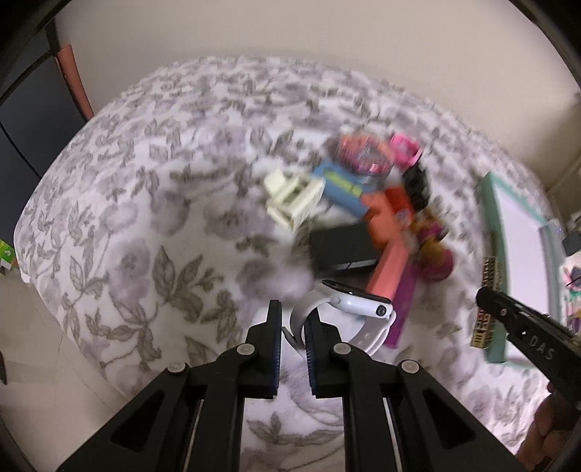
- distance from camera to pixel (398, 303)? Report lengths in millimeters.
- ~176 millimeters
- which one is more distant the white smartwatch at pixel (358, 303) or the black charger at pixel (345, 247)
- the black charger
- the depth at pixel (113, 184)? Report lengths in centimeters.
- ~23.4 centimeters
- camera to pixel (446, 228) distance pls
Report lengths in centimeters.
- ~19.1 centimeters
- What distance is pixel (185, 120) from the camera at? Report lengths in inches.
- ~11.4 inches
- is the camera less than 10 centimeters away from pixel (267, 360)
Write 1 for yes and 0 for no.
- 1
